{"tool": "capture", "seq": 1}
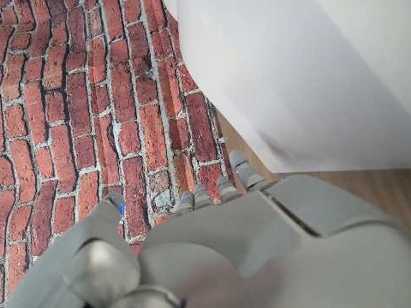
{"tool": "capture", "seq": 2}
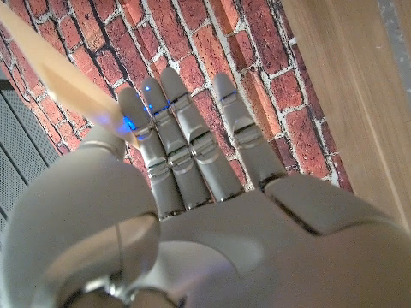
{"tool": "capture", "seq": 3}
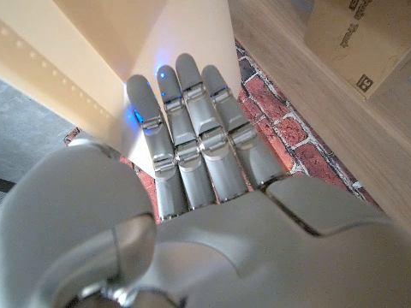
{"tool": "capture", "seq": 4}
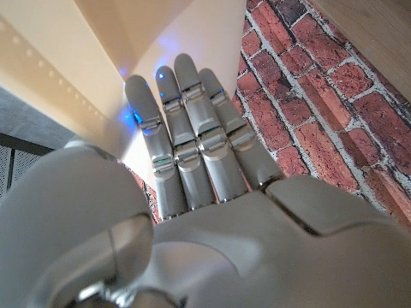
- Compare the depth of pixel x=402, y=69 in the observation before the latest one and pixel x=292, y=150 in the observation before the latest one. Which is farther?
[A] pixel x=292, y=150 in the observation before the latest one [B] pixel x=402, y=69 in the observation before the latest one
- [A]
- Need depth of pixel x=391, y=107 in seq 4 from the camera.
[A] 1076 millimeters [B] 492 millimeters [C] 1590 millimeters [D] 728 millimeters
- [B]
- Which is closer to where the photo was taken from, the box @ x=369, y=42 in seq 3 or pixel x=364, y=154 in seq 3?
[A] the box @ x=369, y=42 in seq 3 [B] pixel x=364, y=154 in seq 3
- [A]
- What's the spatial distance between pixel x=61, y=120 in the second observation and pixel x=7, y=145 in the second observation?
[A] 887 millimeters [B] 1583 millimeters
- [A]
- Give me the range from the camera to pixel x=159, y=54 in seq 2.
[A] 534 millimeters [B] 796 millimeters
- [A]
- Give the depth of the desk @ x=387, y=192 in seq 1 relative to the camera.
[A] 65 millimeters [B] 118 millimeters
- [B]
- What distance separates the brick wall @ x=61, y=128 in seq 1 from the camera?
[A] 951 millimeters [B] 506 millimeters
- [B]
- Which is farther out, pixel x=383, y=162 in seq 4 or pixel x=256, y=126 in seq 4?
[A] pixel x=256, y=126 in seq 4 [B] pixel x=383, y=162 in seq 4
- [A]
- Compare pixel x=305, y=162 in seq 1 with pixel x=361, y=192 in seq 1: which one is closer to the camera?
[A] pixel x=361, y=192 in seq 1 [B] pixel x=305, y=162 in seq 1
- [A]
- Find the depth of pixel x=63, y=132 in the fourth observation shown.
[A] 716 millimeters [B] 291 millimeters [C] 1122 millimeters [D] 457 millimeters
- [C]
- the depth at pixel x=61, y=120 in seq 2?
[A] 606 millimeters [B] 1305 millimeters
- [A]
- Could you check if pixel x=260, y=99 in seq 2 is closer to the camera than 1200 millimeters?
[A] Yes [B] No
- [A]
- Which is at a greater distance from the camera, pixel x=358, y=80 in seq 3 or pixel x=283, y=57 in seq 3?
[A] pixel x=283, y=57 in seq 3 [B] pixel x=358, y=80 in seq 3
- [A]
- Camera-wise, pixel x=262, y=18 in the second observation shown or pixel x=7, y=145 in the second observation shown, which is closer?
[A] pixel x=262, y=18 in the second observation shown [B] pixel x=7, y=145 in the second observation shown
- [A]
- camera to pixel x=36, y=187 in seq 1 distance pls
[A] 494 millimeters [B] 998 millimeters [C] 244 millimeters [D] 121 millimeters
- [A]
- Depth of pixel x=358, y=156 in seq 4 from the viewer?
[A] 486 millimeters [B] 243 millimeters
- [A]
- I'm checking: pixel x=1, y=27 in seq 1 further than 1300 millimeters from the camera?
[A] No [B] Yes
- [A]
